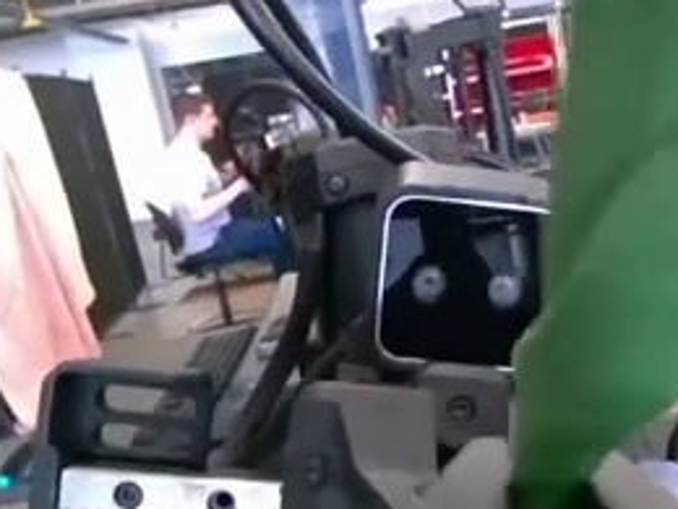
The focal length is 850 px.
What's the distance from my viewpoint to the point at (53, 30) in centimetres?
491.9cm
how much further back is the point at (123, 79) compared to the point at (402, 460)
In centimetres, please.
483.6cm
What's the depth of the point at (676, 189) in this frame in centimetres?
6.1cm
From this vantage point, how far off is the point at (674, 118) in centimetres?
6.1cm
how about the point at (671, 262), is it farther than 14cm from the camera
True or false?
false
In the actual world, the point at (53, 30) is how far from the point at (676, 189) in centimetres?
523.3cm
